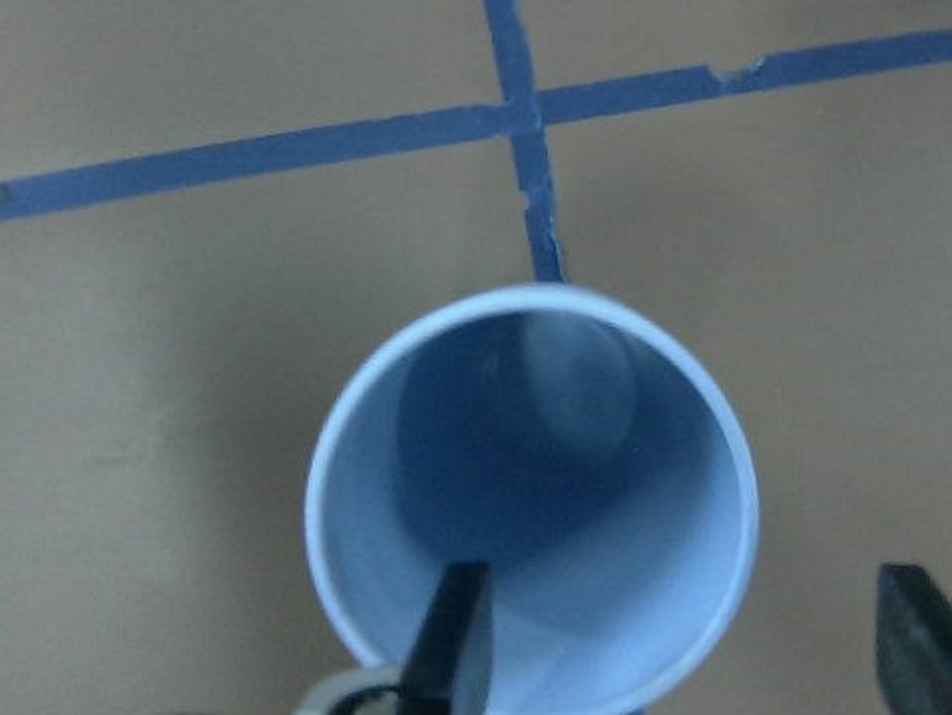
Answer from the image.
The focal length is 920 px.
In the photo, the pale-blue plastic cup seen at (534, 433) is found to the left of the gripper.
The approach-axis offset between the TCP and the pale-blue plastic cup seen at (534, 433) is 5 in.
